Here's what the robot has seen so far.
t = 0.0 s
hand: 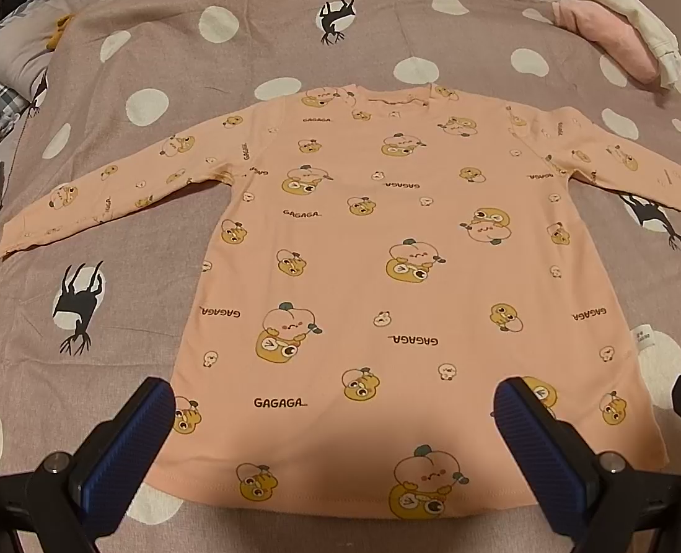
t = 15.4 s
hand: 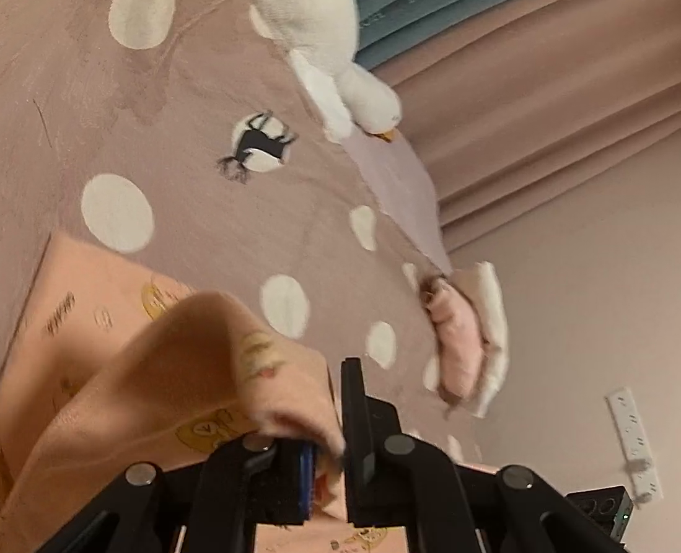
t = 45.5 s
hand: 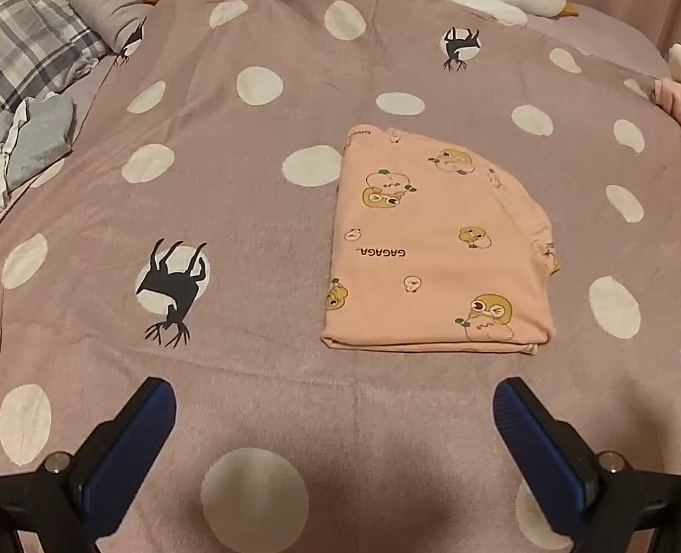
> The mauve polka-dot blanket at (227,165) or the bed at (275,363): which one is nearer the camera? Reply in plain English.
The bed is closer to the camera.
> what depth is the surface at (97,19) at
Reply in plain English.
Roughly 55.6 centimetres from the viewpoint.
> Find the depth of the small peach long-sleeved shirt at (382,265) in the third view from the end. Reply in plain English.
29.4 centimetres.
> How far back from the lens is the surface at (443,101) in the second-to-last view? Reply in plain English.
The camera is 117.3 centimetres from the surface at (443,101) in the second-to-last view.
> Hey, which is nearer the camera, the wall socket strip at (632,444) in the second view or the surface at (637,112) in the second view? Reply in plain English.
I'd say the wall socket strip at (632,444) in the second view.
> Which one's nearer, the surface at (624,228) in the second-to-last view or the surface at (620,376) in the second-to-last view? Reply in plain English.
Closer: the surface at (620,376) in the second-to-last view
